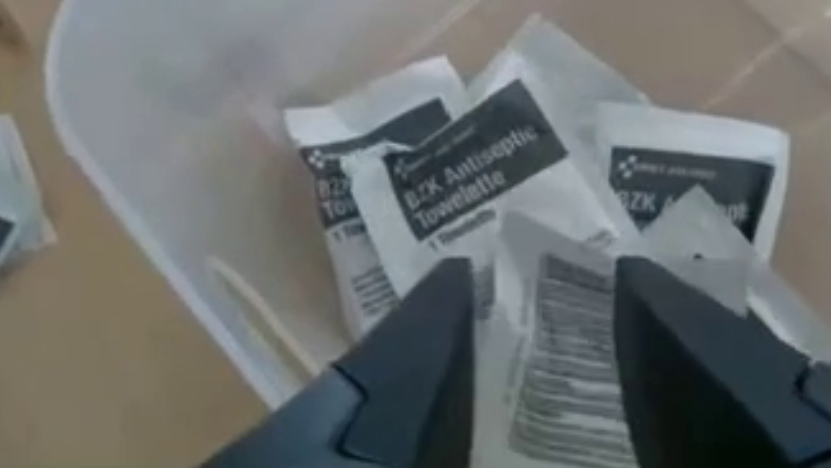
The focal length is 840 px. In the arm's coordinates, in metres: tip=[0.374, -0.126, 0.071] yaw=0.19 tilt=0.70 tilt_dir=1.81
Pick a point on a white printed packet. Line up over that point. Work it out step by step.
White printed packet: at (553, 451)
Going straight down, the gripper lands at: (549, 356)
Gap right in the picture: about 0.001 m
Gap up in the picture: about -0.018 m
Picture right, in the arm's axes = (cos(yaw), sin(yaw)) = (cos(0.19), sin(0.19)) = (0.982, 0.189)
Picture up, in the arm's axes = (-sin(yaw), cos(yaw)) = (-0.189, 0.982)
Move = gap right * picture right + gap up * picture up = 0.001 * (0.982, 0.189) + (-0.018) * (-0.189, 0.982) = (0.004, -0.017) m
Target = tip + move = (0.374, -0.126) + (0.004, -0.017) = (0.378, -0.143) m
Distance to move = sqrt(0.004^2 + (-0.017)^2) = 0.017 m
Lined up to begin with (within 0.02 m)? 0.017 < 0.02, so yes
